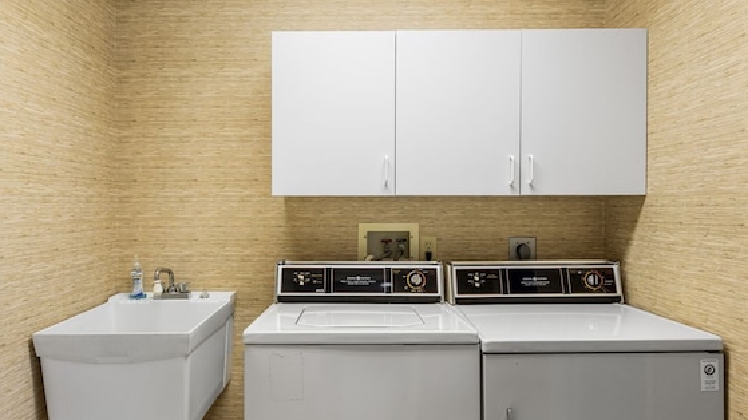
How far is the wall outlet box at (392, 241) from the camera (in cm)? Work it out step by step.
Opposite edges: (357, 241), (419, 241)
Physical size ≈ 28.5 cm
Size in the image = 419 − 357 = 62 px
Focal length ≈ 490 px
Depth = focal length × physical size / size in the image = 490 × 28.5 / 62 = 225.2 cm
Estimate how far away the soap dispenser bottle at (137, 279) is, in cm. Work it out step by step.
Opposite edges: (138, 259), (136, 299)
Physical size ≈ 17.7 cm
Size in the image = √((138 − 136)² + (299 − 259)²) = 40 px
Depth = focal length × physical size / size in the image = 490 × 17.7 / 40 = 216.8 cm
